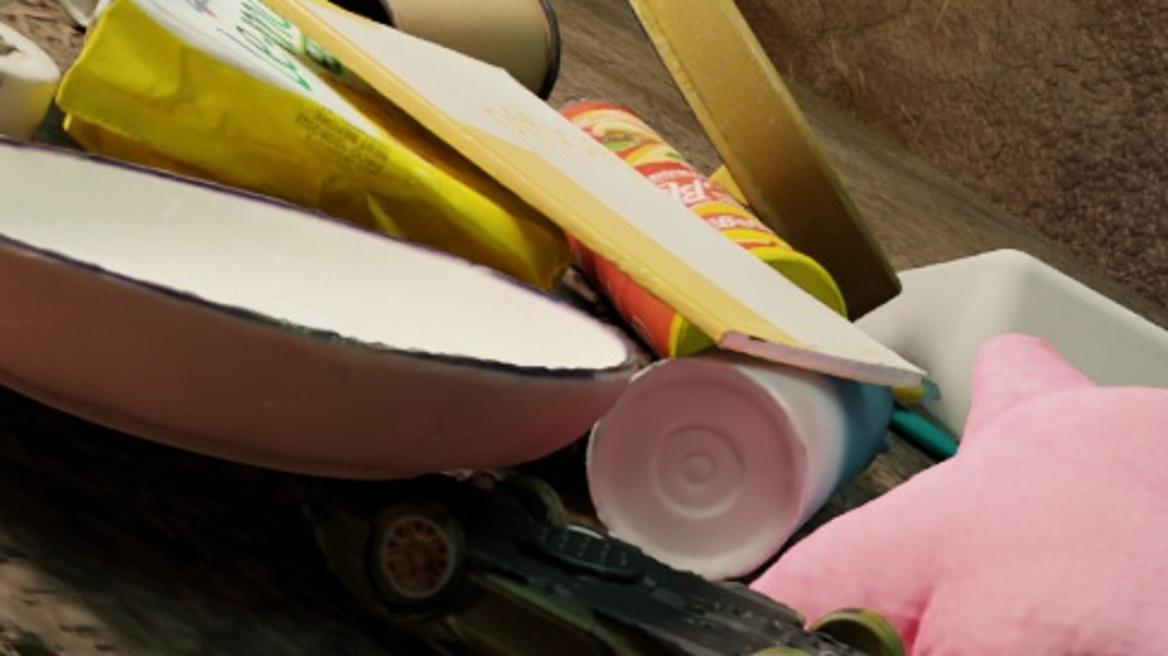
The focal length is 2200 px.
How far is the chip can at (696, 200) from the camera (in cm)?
92.2
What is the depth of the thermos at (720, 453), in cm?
71.6
